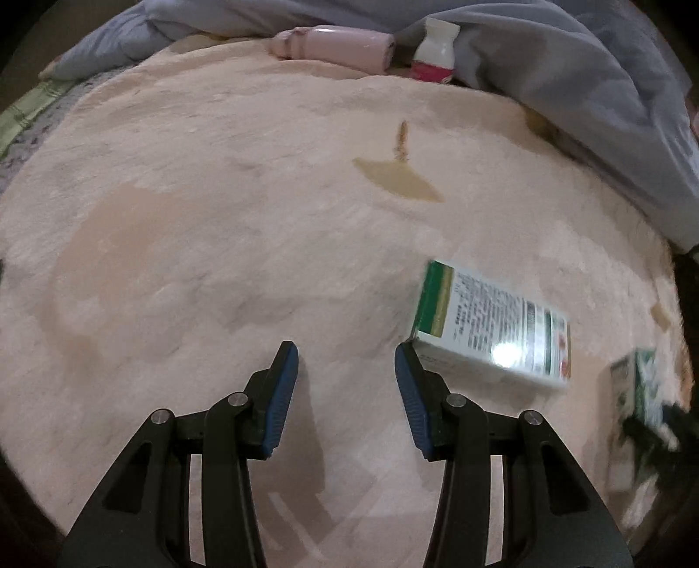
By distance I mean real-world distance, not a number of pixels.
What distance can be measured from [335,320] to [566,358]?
13.7 cm

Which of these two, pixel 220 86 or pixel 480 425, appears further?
pixel 220 86

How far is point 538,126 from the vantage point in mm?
236

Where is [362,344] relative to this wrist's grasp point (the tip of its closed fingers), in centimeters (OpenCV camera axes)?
(0.8, -0.5, 0.1)

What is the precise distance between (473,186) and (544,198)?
0.092 m

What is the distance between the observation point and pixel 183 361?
11.1 cm

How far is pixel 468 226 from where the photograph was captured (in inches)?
6.97

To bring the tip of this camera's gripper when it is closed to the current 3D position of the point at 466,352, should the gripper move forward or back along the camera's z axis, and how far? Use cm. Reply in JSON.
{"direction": "back", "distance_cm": 1.9}

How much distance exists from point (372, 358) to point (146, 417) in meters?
0.120

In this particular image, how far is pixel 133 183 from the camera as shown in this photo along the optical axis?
0.152 m

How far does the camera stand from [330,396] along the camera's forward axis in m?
0.118

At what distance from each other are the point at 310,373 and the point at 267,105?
22.6 centimetres

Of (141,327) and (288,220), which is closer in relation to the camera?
(141,327)

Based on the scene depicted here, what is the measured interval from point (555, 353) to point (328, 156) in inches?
7.83

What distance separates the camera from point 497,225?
0.598 ft

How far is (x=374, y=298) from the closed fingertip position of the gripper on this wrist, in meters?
0.034

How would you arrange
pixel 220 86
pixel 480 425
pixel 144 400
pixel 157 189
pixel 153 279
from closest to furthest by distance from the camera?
pixel 480 425, pixel 144 400, pixel 153 279, pixel 157 189, pixel 220 86

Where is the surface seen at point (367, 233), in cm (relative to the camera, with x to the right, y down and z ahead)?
(1.3, -3.1, 16.0)

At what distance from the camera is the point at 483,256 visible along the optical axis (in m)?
0.167

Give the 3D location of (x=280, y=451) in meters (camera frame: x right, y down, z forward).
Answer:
(-0.029, 0.075, 0.102)

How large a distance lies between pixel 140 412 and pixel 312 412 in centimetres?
8.8

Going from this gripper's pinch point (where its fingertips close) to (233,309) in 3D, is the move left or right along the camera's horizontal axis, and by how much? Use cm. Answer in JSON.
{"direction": "left", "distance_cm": 5.7}

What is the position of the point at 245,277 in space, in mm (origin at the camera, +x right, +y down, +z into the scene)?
(-53, -4, 137)

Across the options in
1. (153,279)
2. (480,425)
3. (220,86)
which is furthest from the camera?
(220,86)

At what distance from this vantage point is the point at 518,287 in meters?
0.160

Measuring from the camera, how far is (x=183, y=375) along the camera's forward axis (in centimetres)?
10.8

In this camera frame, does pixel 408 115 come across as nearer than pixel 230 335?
No
